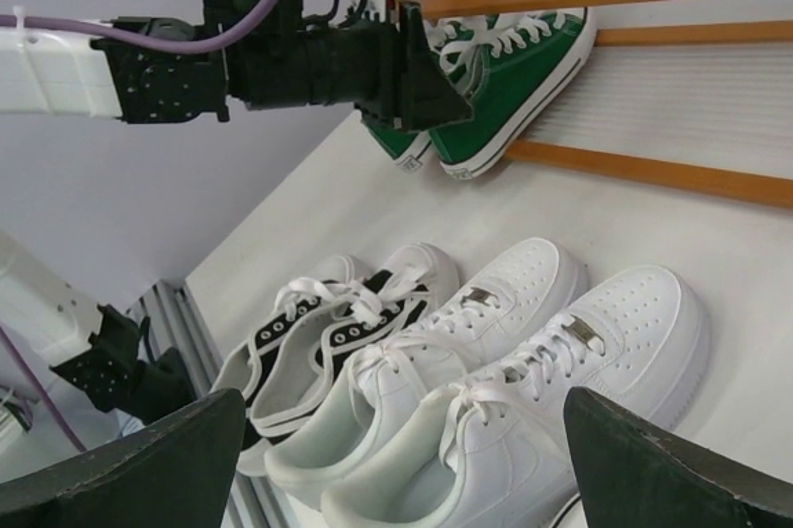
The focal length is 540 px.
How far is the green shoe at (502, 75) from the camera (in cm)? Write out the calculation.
Real size: about 9.2 cm
Edge pixels: (473, 49), (540, 110)
Size in pixels = sqrt((540 - 473)^2 + (110 - 49)^2) = 91 px
Distance = focal length * real size / size in pixels = 540 * 9.2 / 91 = 54.6 cm
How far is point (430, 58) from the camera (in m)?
0.466
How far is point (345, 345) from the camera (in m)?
0.452
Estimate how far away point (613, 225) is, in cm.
46.6
